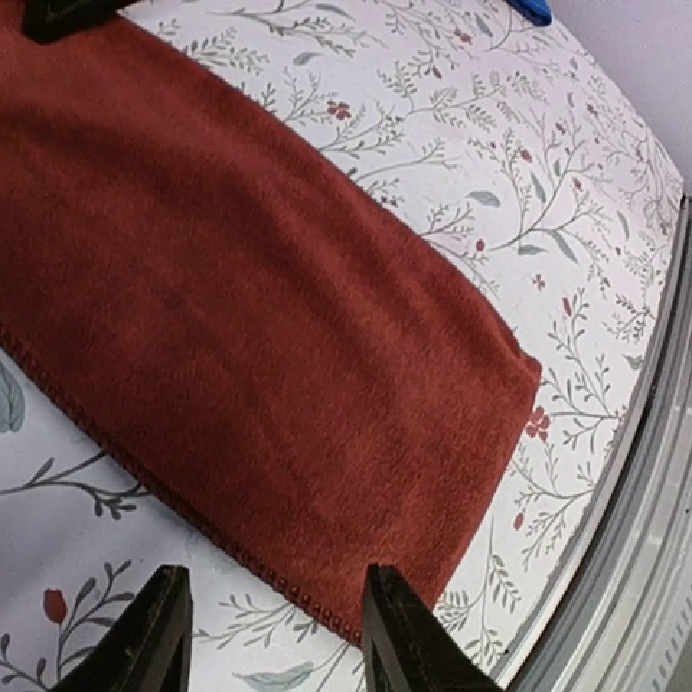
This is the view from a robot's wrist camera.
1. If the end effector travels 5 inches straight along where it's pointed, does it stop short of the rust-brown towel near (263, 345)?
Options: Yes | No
No
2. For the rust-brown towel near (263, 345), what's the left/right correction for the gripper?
0.2 inches to the left
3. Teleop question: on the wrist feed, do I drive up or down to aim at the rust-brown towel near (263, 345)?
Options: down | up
up
